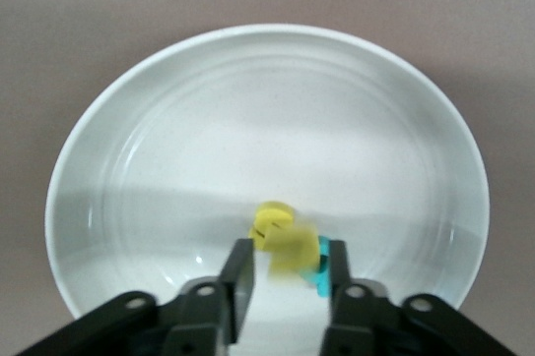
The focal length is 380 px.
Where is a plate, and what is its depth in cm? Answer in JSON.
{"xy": [302, 116], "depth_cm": 18.2}
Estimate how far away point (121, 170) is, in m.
0.17
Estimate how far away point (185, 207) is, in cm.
18.9
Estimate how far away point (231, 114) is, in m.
0.18
